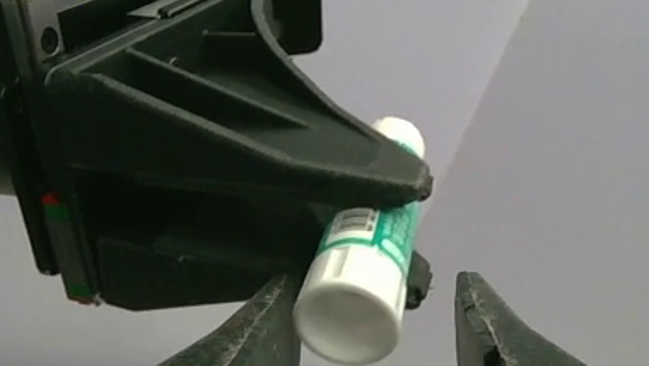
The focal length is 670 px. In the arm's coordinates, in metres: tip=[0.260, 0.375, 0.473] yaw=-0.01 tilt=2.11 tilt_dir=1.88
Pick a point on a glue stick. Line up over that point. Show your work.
Glue stick: at (349, 308)
Going straight down, the gripper lands at: (378, 289)
Offset right in the picture ≈ -0.007 m
Offset up in the picture ≈ -0.027 m
Picture right, in the arm's axes = (cos(yaw), sin(yaw)) = (cos(-0.01), sin(-0.01)) = (1.000, -0.010)
Picture up, in the arm's axes = (-sin(yaw), cos(yaw)) = (0.010, 1.000)
Move = offset right × picture right + offset up × picture up = -0.007 × (1.000, -0.010) + (-0.027) × (0.010, 1.000) = (-0.007, -0.027) m
New position = tip + move = (0.260, 0.375) + (-0.007, -0.027) = (0.253, 0.348) m
Distance to move = √((-0.007)² + (-0.027)²) = 0.028 m
Already lined up (within 0.02 m)? 0.028 ≥ 0.02, so no
